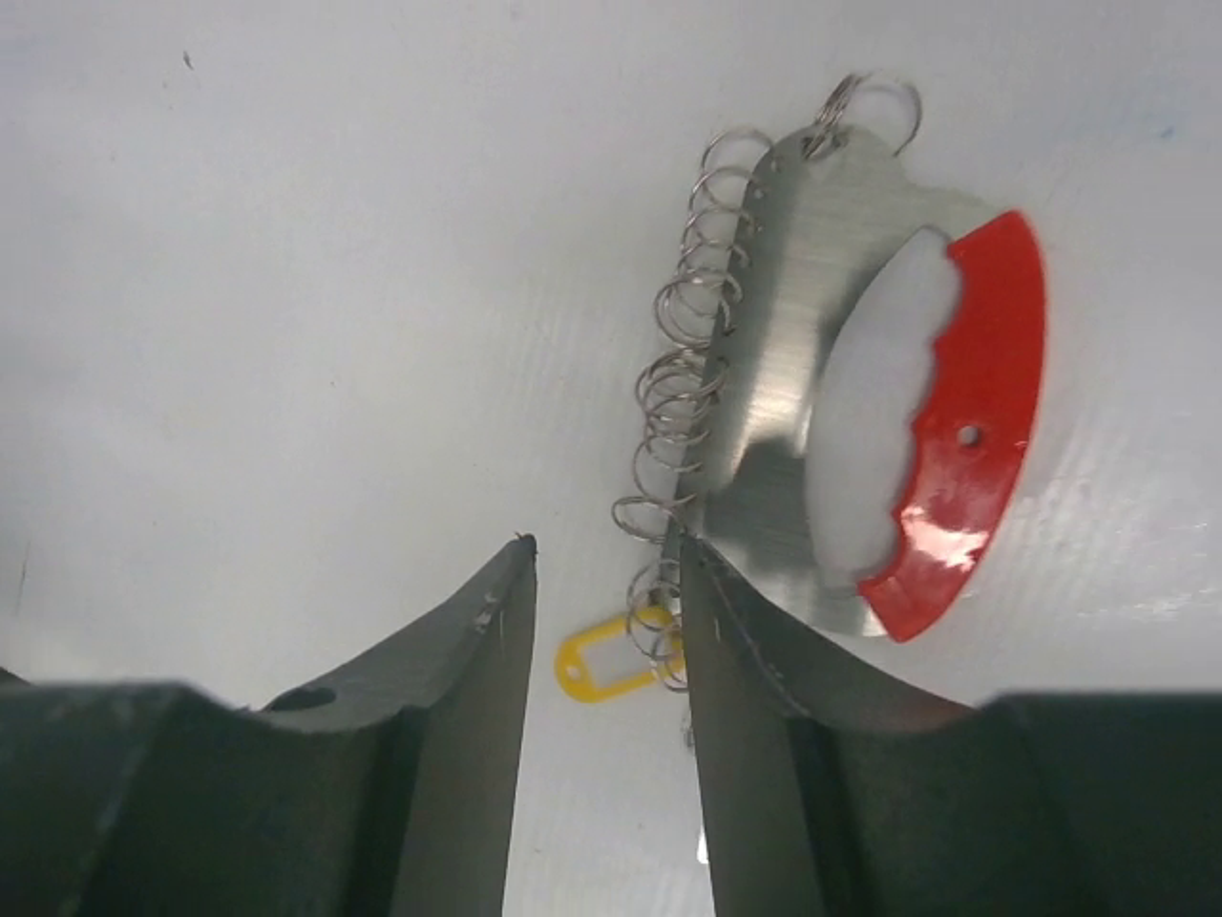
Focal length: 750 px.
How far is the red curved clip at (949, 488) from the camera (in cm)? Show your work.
Real size ≈ 11.5 cm
Edges: (910, 638), (1021, 218)
Size in pixels = √((1021 - 910)² + (638 - 218)²) = 434 px
Distance from the camera = focal length × real size / size in pixels = 750 × 11.5 / 434 = 19.9 cm
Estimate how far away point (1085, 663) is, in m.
0.196
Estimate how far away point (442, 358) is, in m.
0.251
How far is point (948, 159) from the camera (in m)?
0.199
